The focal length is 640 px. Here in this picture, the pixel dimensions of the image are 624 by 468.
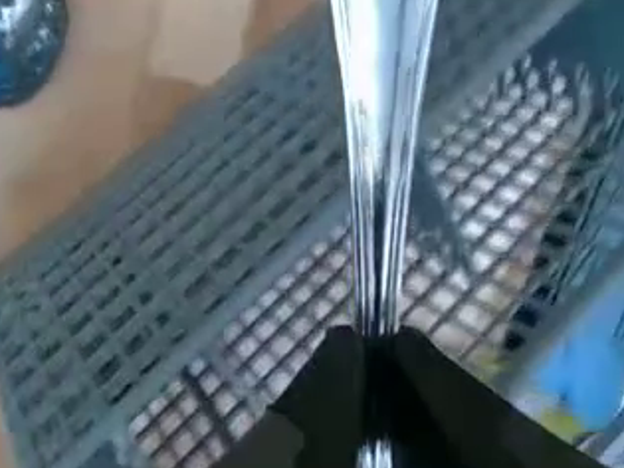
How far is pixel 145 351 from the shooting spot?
0.585 ft

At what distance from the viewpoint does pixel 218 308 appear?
0.177 meters

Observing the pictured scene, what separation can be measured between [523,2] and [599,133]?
87 millimetres

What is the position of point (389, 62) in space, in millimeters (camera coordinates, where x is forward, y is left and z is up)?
(100, -12, 26)

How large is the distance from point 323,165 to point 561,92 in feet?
0.448

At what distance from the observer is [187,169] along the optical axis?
237 mm

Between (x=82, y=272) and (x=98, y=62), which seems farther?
(x=98, y=62)

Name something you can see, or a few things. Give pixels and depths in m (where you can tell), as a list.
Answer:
- mesh (278, 290)
- spoon (0, 12): 0.218 m
- slim silver fork (367, 112)

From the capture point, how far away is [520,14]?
20.4 cm

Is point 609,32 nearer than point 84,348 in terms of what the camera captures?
No

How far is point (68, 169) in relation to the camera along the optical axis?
10.21 inches

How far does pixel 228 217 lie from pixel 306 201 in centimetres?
2.8

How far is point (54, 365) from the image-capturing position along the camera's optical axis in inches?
7.64

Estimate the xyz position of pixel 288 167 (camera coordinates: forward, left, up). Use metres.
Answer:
(0.214, 0.008, 0.022)

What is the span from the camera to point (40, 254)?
0.245 metres

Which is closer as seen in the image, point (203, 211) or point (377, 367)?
point (377, 367)

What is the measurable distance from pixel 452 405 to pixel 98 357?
5.39 inches

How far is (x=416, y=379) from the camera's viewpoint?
83 millimetres
